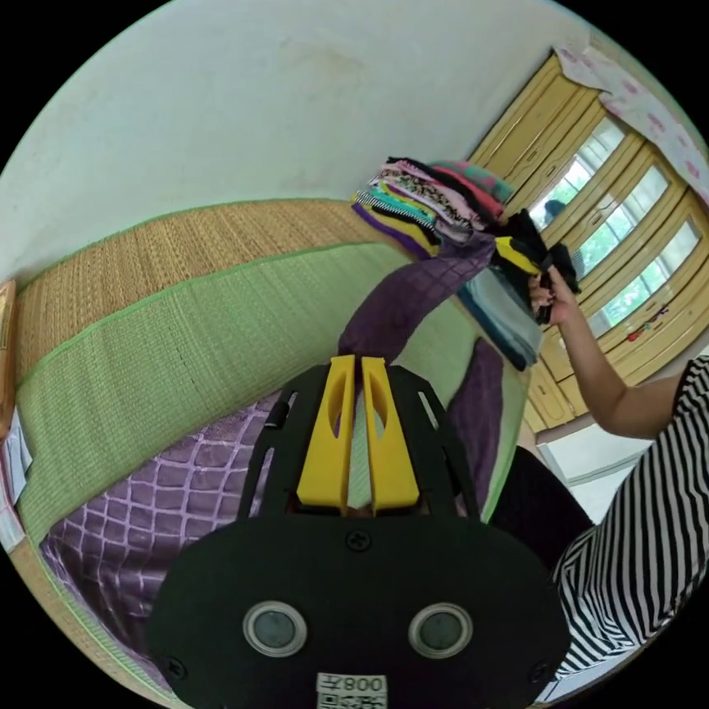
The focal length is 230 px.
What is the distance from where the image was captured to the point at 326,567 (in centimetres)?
3.9

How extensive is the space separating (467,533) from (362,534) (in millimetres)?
27

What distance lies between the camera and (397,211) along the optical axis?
0.765m

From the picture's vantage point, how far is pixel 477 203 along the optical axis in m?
0.647

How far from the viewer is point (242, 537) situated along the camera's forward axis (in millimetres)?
43

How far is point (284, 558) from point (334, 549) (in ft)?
0.041

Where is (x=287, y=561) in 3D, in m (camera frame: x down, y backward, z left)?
(0.048, -0.039, 0.016)

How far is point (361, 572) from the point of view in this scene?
0.124 feet

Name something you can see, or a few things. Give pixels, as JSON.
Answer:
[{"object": "straw mat", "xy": [167, 249]}, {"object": "purple pants", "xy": [405, 302]}, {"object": "green mat", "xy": [167, 343]}]

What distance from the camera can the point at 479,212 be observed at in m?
0.669

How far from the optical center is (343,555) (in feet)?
0.136

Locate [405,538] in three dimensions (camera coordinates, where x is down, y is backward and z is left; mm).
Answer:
(44, -44, -12)

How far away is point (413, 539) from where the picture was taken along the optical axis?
0.044 metres

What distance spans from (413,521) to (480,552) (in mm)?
20
